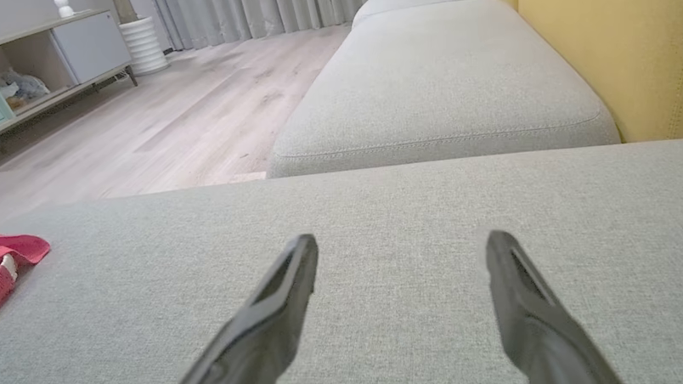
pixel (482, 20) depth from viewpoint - 1079 millimeters
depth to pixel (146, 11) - 3771 millimeters
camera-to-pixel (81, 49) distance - 2638 millimeters
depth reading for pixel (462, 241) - 323 millimeters
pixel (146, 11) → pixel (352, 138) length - 3791 millimeters
